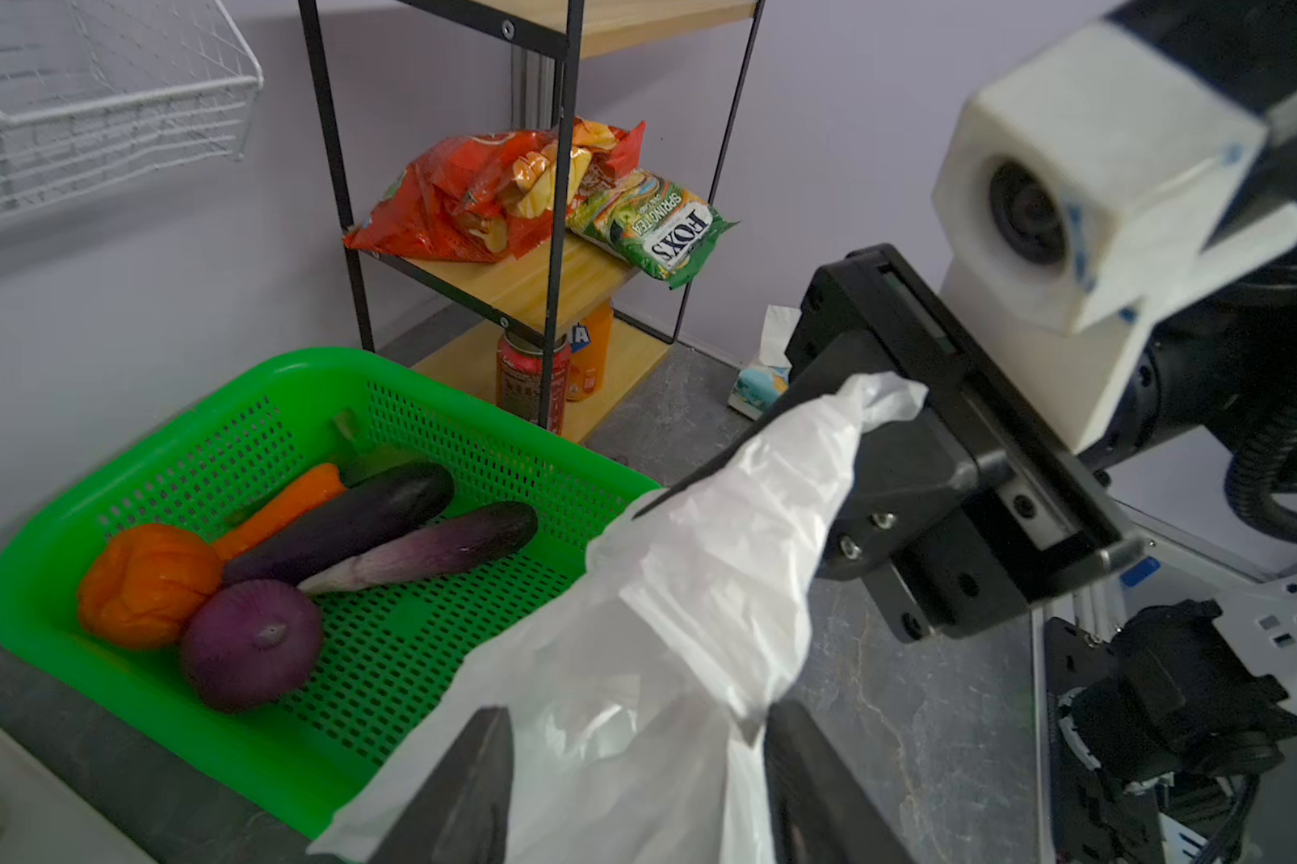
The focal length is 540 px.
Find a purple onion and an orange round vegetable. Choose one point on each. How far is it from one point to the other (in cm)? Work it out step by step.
Purple onion: pixel (250, 645), depth ≈ 32.5 cm
Orange round vegetable: pixel (153, 574), depth ≈ 32.0 cm
Gap in the image plane ≈ 6.8 cm
Depth gap = 32.5 − 32.0 = 0.5 cm
Straight-line distance = √(gap in the image plane² + depth gap²) = √(6.8² + 0.5²) = 6.8 cm
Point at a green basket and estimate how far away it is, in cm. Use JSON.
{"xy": [337, 746], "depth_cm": 34.7}
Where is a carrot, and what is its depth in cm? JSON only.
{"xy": [315, 487], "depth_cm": 42.9}
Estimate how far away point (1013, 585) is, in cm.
13.5
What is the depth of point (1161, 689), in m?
0.35
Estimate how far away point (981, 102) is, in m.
0.08
